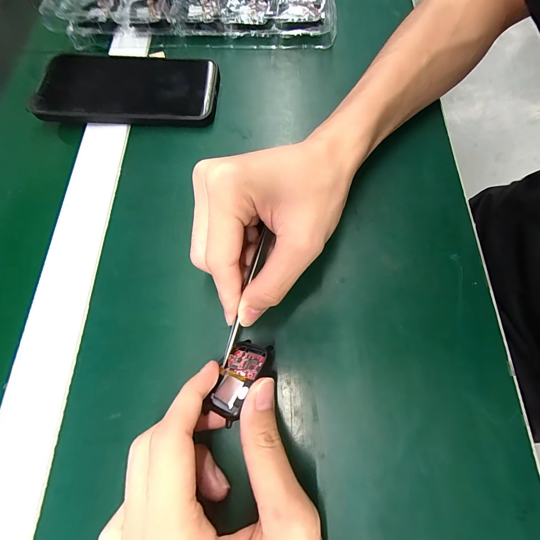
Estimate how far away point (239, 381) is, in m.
0.176
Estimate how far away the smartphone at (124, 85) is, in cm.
27.4
